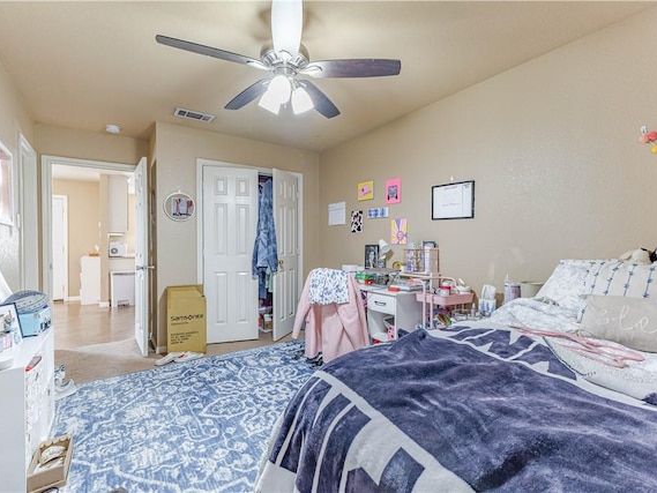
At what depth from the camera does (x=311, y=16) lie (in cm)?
186

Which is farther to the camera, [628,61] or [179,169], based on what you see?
[179,169]

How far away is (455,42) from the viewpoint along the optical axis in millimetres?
2096

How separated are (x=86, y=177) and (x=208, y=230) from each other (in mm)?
4230

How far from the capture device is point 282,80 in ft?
6.41

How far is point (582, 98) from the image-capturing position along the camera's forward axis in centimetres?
207

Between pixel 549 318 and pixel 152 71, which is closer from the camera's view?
pixel 549 318

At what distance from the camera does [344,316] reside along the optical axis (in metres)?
2.95

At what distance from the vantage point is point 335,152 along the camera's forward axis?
438cm

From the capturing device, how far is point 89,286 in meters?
6.40

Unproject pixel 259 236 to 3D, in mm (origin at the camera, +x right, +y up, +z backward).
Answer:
(-867, 128, -4139)

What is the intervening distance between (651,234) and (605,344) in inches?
36.4

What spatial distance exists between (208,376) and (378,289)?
5.46ft

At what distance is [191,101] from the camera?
2.99 m

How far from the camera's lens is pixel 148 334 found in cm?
361

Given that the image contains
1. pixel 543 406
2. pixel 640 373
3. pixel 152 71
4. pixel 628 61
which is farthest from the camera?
pixel 152 71

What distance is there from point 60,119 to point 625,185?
4824 mm

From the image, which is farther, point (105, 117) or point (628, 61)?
point (105, 117)

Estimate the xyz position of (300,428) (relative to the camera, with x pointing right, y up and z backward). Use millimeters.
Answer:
(-93, -615, -1113)

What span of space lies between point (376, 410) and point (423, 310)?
79.3 inches

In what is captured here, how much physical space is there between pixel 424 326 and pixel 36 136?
4415 mm

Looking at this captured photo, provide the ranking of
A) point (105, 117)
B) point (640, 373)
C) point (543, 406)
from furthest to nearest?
point (105, 117), point (640, 373), point (543, 406)

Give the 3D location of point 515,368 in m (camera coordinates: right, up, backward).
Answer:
(0.60, -0.40, -1.07)
